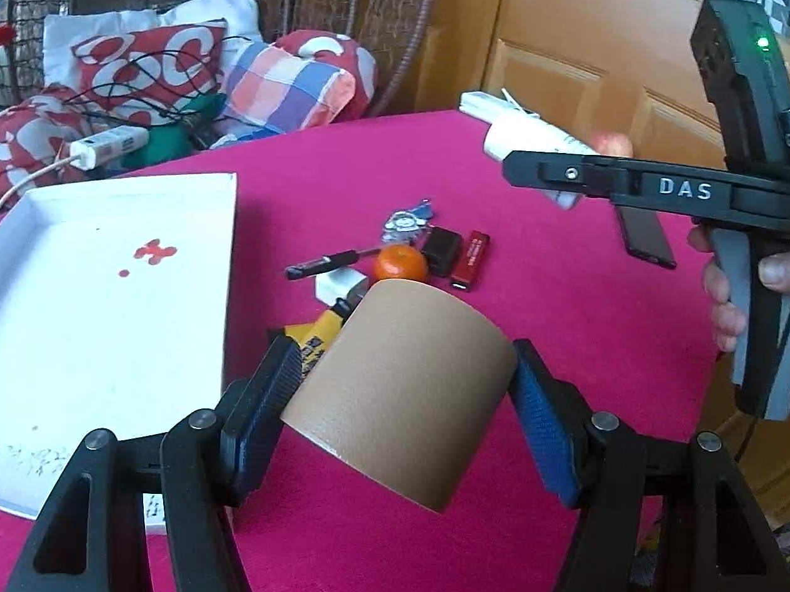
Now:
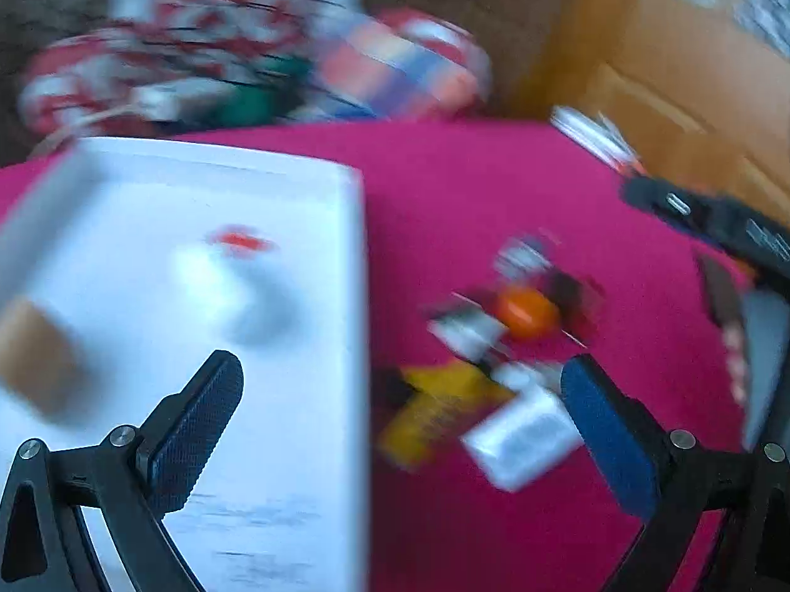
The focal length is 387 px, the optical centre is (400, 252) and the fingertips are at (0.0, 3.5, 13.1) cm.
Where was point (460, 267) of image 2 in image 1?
[348, 244]
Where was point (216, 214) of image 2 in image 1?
[135, 235]
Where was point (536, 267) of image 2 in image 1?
[410, 227]
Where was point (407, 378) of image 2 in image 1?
[288, 333]
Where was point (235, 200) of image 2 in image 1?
[149, 220]
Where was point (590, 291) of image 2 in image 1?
[470, 241]
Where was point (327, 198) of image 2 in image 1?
[221, 203]
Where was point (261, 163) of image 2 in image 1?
[168, 185]
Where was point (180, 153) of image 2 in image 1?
[104, 189]
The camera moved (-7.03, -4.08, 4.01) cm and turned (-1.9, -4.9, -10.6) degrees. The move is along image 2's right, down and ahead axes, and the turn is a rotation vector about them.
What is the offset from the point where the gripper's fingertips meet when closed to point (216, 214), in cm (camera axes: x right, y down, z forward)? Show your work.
In image 1: (135, 235)
Lens distortion: too large to triangulate
Estimated depth ≈ 28.1 cm
Right of the camera ≈ -14.6 cm
Down from the camera ≈ -3.0 cm
From the fingertips = (right, down, depth) - fingertips = (-14.6, -3.0, 28.1) - (0.0, 3.5, 13.1) = (-14.6, -6.5, 15.0) cm
Between the fingers? no
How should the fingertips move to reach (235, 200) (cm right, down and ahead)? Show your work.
In image 1: (149, 220)
Lens distortion: too large to triangulate
Estimated depth ≈ 29.9 cm
Right of the camera ≈ -13.8 cm
Down from the camera ≈ -4.3 cm
From the fingertips = (right, down, depth) - fingertips = (-13.8, -4.3, 29.9) - (0.0, 3.5, 13.1) = (-13.8, -7.8, 16.8) cm
Between the fingers? no
